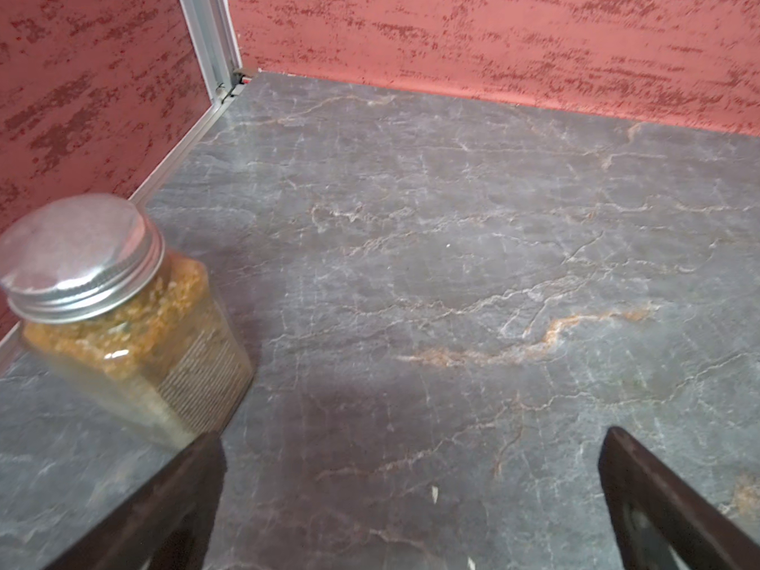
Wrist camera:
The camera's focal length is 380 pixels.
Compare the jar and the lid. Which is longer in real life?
The jar
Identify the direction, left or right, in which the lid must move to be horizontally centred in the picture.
Right
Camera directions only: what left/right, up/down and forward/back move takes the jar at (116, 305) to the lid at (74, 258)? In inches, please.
0.3 in to the left, 0.6 in up, 0.2 in back
